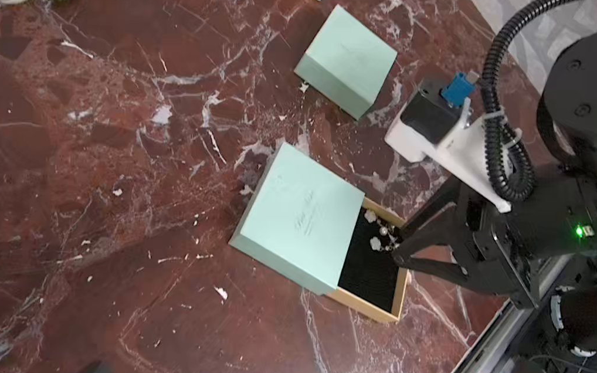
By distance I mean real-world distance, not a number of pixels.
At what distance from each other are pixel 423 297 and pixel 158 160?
28.5 cm

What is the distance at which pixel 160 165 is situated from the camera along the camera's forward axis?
0.35m

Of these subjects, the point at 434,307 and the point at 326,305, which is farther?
the point at 434,307

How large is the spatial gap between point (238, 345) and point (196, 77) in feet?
0.78

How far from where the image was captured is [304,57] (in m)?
0.42

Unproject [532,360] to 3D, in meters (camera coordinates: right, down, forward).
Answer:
(0.247, 0.170, 0.420)

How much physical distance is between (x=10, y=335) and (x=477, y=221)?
0.32 metres

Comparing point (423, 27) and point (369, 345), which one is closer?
point (369, 345)

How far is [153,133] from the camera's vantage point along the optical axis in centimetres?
35.4

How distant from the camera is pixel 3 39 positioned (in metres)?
0.33

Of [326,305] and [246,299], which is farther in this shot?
[326,305]

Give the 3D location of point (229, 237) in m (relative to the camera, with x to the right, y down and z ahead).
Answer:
(-0.060, 0.040, 0.349)

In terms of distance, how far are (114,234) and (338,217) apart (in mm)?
185

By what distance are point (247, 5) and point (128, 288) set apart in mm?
312

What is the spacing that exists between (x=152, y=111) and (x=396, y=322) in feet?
0.96

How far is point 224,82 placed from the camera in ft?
1.31

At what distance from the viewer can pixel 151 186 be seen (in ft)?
1.11

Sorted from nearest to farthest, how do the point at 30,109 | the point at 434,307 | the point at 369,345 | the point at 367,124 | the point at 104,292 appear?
1. the point at 104,292
2. the point at 30,109
3. the point at 369,345
4. the point at 434,307
5. the point at 367,124

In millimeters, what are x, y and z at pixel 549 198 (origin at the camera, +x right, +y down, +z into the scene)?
(157, 7, 243)

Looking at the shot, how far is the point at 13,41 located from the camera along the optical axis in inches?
13.07

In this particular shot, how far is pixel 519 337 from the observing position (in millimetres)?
429

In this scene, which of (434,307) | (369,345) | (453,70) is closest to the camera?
(369,345)

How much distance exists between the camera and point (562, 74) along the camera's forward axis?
0.19 meters
